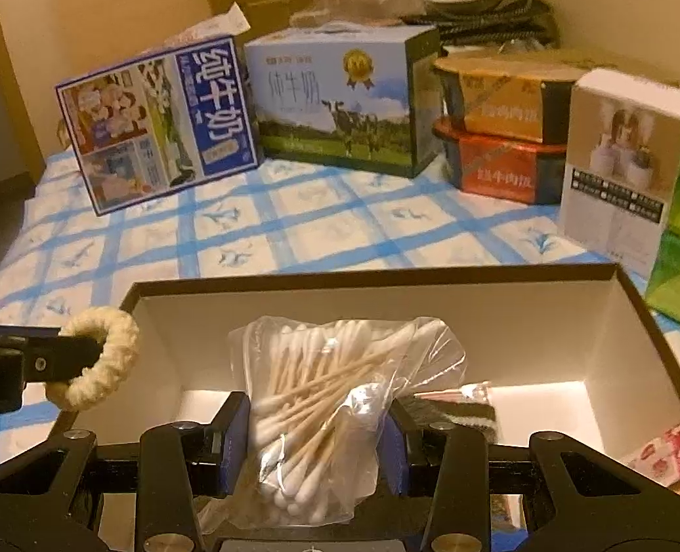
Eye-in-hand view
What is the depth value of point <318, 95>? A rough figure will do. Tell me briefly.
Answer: It's roughly 68 cm from the lens.
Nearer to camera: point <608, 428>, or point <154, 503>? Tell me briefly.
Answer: The nearer one is point <154, 503>.
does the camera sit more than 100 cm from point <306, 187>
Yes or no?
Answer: no
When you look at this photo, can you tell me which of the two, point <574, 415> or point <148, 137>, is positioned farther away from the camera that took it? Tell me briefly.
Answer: Point <148, 137> is the more distant one.
